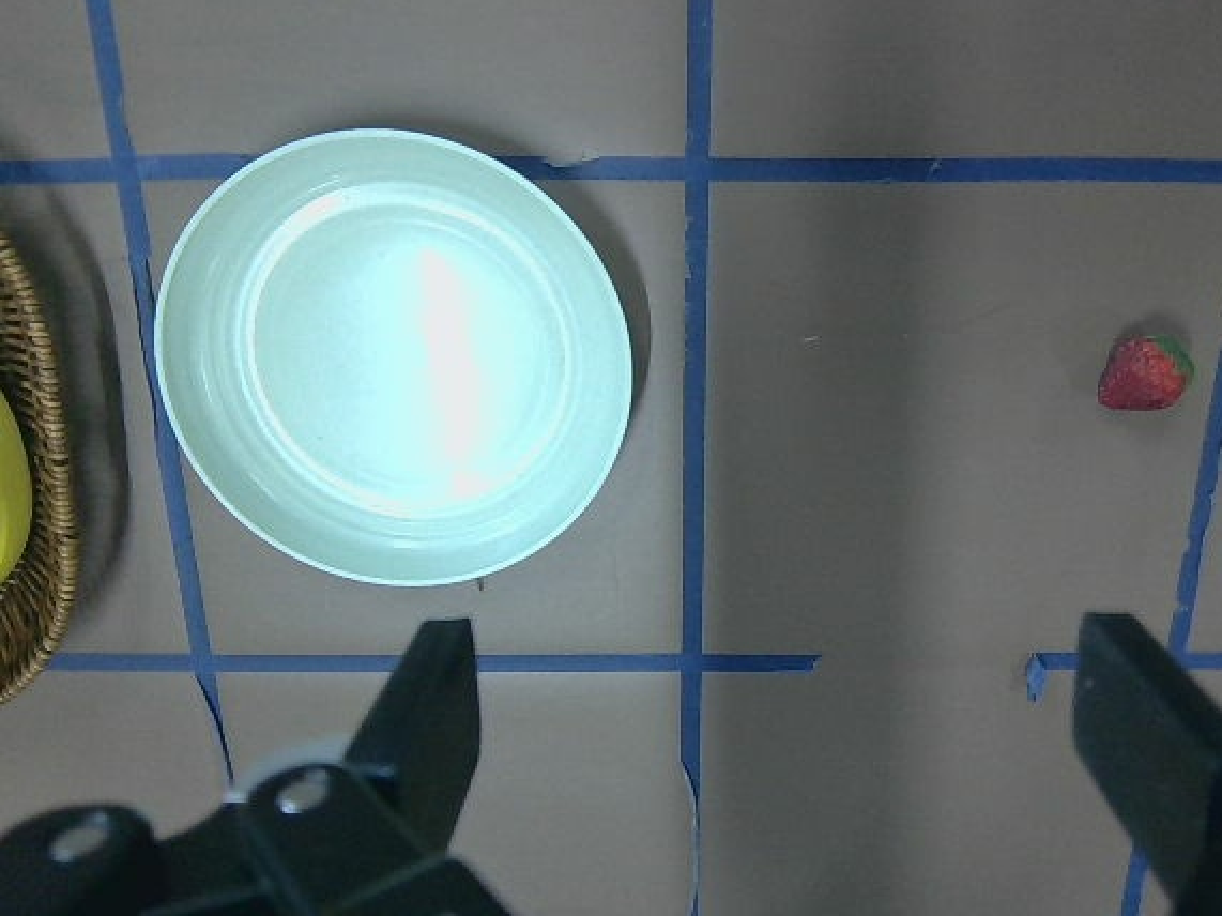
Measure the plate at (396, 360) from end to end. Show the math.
True size ≈ 19.8 cm
Endpoints: (157, 358), (630, 358)
Size in the image = 630 − 157 = 473 px
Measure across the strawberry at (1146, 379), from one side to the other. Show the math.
True size ≈ 3.1 cm
Endpoints: (1146, 337), (1146, 409)
Size in the image = 409 − 337 = 72 px
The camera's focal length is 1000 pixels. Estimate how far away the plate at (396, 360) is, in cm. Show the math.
Depth = focal length × true size / size in the image = 1000 × 19.8 / 473 = 41.9 cm
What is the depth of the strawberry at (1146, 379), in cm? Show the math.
Depth = focal length × true size / size in the image = 1000 × 3.1 / 72 = 43.1 cm
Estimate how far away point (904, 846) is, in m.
0.528
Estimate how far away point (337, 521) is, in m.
0.452
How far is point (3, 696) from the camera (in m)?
0.451
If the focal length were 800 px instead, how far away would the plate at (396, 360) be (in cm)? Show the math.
Depth = focal length × true size / size in the image = 800 × 19.8 / 473 = 33.5 cm
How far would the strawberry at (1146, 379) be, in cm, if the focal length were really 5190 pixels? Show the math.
Depth = focal length × true size / size in the image = 5190 × 3.1 / 72 = 223.5 cm
